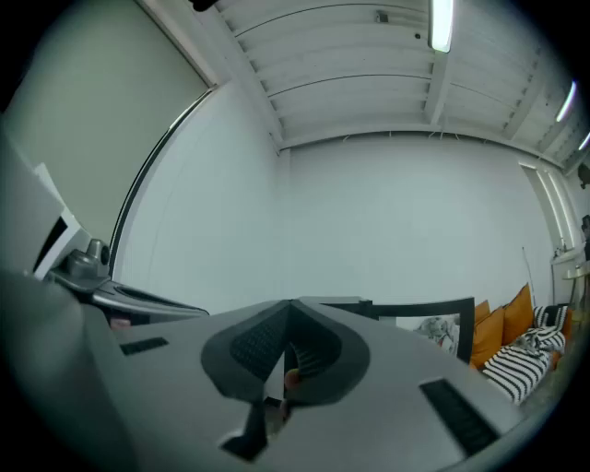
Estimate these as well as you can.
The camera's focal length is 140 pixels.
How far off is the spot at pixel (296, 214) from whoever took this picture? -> 136.2 centimetres
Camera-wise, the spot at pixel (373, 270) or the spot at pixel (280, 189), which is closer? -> the spot at pixel (373, 270)
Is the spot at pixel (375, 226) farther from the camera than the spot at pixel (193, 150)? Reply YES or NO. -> YES
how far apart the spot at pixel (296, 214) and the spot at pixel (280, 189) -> 35.1 centimetres
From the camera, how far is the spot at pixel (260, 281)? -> 103.1 centimetres
